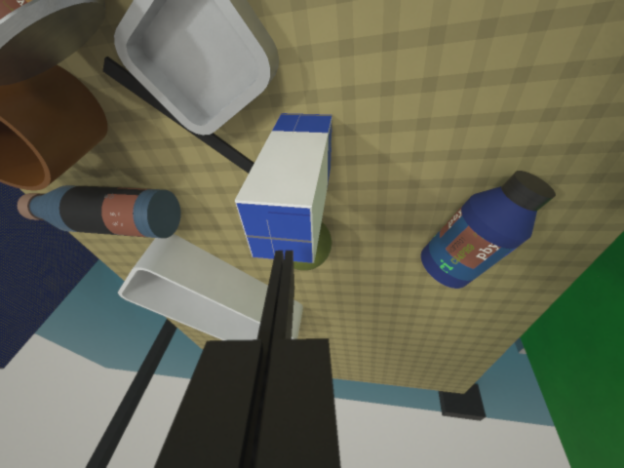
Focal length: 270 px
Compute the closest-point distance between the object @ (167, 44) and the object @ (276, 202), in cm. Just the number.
2
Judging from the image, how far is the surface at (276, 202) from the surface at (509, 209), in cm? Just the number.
17
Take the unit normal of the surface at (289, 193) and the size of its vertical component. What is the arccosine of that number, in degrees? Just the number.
90
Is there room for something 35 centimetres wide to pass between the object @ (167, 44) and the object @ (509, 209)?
no
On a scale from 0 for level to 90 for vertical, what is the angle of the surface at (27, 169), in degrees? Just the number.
87
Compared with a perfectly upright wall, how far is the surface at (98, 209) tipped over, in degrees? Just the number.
43
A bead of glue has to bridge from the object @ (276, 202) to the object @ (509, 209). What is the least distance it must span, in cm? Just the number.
11
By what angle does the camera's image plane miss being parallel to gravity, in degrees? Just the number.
43
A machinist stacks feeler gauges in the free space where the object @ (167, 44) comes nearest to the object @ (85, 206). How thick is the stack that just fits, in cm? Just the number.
9
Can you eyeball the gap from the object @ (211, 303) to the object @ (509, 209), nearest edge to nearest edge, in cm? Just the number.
22
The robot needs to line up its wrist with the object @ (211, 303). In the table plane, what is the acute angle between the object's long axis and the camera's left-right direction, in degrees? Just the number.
41
